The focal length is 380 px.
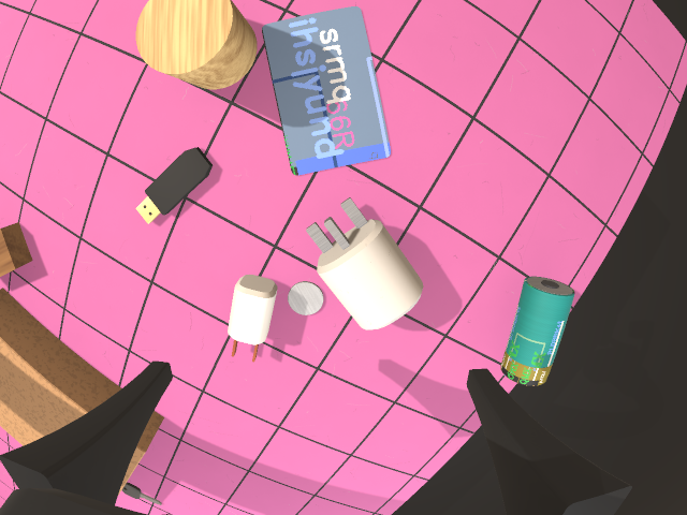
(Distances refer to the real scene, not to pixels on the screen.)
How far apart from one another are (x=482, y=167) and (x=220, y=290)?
167 millimetres

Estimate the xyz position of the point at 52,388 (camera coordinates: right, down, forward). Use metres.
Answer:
(-0.197, 0.089, 0.195)

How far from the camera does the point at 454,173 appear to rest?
0.661ft

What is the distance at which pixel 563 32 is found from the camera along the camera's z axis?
0.176 metres

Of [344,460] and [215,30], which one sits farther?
[344,460]

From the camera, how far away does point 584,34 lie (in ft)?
0.577

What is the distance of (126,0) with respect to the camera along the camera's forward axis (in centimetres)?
16.5

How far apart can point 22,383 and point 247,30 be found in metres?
0.273

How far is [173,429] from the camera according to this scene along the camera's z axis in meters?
0.251

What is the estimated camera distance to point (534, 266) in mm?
219

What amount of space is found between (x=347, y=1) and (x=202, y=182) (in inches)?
5.02

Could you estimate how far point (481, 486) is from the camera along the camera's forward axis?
1320 millimetres

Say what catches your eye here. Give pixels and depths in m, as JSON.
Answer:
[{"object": "block", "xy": [0, 253], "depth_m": 0.187}, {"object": "card", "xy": [326, 90], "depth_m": 0.187}, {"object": "coin", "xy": [305, 297], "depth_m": 0.219}, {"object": "battery", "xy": [537, 330], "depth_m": 0.198}, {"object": "plug", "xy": [366, 269], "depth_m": 0.172}, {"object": "cylinder", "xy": [196, 41], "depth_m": 0.131}]

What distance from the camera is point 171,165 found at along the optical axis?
0.189 m

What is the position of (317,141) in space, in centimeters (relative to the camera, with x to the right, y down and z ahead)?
(-1.4, -6.1, 19.4)

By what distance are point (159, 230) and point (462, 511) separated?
173.9 cm

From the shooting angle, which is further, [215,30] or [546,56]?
[546,56]
